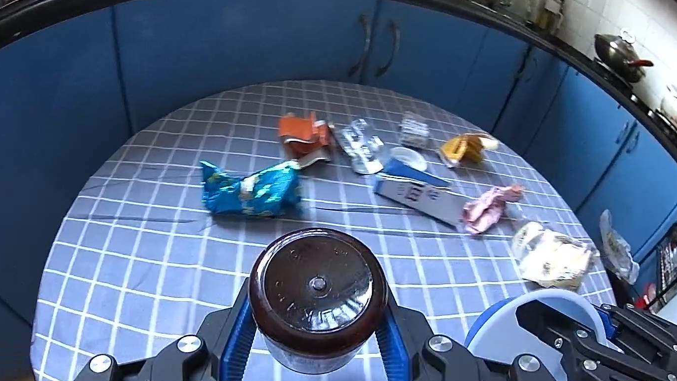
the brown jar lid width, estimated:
45 millimetres
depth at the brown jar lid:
96 millimetres
